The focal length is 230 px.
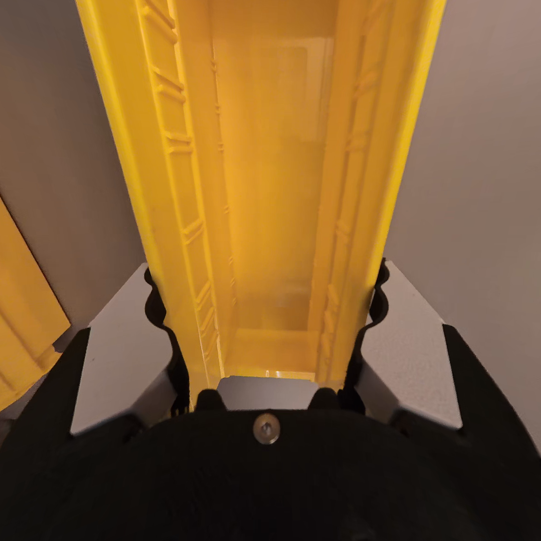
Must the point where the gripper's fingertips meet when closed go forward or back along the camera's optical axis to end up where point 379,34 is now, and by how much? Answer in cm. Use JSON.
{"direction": "back", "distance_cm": 6.3}

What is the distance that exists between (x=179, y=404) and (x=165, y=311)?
0.04 m

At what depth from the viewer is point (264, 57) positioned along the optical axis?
144 millimetres

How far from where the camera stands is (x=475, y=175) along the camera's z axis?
0.17m

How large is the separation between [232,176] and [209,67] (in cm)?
6.4

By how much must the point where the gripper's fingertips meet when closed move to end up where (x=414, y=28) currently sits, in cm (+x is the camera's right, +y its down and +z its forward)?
(4.7, -6.4, -8.1)

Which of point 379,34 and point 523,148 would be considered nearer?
point 379,34

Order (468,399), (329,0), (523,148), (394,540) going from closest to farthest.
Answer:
(394,540)
(468,399)
(329,0)
(523,148)

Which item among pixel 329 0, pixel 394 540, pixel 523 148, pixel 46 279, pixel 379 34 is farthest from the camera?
pixel 46 279

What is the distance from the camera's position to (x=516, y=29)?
136mm

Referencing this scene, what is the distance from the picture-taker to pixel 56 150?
0.18 metres

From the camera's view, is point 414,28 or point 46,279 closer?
point 414,28

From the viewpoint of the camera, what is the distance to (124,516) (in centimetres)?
3.9

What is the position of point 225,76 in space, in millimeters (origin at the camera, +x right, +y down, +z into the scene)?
(-30, -128, 149)

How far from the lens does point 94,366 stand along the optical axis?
6.7cm

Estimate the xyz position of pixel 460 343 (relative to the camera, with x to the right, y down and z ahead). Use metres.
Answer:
(0.062, 0.024, 0.074)

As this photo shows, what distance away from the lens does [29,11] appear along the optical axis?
0.472 ft

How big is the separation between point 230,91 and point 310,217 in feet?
0.34

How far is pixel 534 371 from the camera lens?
0.26 m

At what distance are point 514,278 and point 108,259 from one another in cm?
38.4

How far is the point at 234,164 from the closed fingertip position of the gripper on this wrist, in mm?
75

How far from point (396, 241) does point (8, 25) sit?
1.033 ft

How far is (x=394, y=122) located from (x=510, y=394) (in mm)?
375

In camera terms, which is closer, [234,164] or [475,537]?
[475,537]

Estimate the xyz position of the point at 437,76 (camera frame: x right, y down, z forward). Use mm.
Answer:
(109, -126, 148)

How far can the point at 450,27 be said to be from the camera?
0.14 meters

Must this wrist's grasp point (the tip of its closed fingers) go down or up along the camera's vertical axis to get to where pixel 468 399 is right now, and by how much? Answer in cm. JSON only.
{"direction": "down", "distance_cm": 4.7}
